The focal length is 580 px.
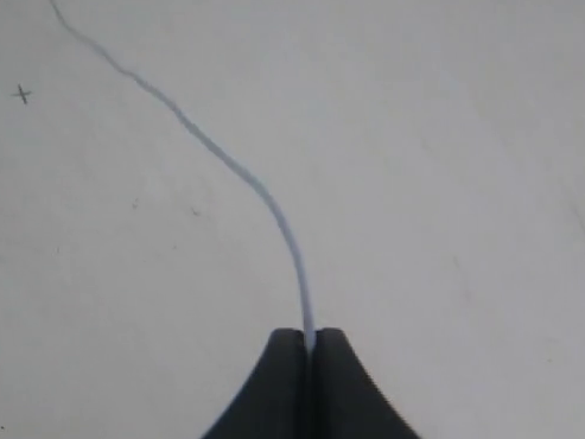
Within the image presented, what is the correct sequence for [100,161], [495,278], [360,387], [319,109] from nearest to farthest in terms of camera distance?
1. [360,387]
2. [100,161]
3. [319,109]
4. [495,278]

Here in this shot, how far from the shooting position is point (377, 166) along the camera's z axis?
14.06 inches

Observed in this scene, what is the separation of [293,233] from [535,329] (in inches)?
6.87

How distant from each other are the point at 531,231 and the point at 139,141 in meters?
0.252

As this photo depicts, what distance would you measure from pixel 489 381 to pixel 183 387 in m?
0.192

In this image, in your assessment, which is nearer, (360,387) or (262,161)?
(360,387)

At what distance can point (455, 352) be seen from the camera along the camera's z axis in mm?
369

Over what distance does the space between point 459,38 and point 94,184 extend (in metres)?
0.239

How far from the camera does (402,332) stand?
0.361 metres

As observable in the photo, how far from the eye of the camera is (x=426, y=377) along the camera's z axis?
1.197ft

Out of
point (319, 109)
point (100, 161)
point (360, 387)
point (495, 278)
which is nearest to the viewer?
point (360, 387)

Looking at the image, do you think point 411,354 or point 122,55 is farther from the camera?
point 411,354

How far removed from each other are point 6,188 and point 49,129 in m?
0.037

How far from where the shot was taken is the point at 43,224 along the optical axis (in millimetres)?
314

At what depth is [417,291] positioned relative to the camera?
363 millimetres

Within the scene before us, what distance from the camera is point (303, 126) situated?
346 mm

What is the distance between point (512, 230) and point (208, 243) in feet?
0.642

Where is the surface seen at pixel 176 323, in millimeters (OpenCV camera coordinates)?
(-65, 58, 330)

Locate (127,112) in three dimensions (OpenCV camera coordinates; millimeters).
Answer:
(-90, -59, 323)

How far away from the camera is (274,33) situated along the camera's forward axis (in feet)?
1.119

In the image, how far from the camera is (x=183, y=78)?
32.9 cm

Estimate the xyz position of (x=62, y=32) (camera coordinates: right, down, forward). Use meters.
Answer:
(-0.122, -0.099, 0.314)
